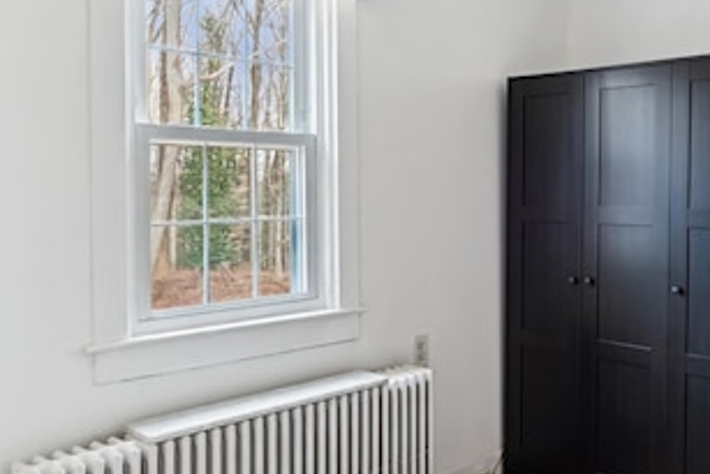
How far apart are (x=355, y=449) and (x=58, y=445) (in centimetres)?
91

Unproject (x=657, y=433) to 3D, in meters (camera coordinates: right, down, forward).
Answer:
(1.21, 0.79, 2.89)

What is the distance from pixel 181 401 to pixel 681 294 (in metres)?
1.83

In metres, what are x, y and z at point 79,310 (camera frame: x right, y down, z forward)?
(-0.76, 0.21, 2.34)

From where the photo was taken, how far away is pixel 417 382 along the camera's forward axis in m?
2.88

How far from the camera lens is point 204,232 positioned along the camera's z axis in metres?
2.67

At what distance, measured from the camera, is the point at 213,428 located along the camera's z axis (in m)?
2.34

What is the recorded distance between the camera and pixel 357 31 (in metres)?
2.95

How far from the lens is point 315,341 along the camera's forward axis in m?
2.86

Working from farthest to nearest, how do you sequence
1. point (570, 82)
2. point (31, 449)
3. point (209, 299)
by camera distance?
point (570, 82) → point (209, 299) → point (31, 449)

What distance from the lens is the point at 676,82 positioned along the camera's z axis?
9.18 feet

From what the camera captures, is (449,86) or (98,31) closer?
(98,31)

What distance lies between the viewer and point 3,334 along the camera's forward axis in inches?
87.6

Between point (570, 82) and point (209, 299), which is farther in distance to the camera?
point (570, 82)

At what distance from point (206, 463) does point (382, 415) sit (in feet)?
2.22

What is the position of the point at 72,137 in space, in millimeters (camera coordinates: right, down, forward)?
(-767, -278, 2323)

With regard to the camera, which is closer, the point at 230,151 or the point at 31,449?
the point at 31,449

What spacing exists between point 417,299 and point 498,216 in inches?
24.9

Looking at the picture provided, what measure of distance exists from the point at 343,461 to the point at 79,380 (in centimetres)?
87

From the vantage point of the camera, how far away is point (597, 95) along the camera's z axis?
3.08 metres

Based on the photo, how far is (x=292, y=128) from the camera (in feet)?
9.44

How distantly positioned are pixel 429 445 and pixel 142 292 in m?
1.20

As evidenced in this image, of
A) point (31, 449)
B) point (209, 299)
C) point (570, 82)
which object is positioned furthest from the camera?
point (570, 82)
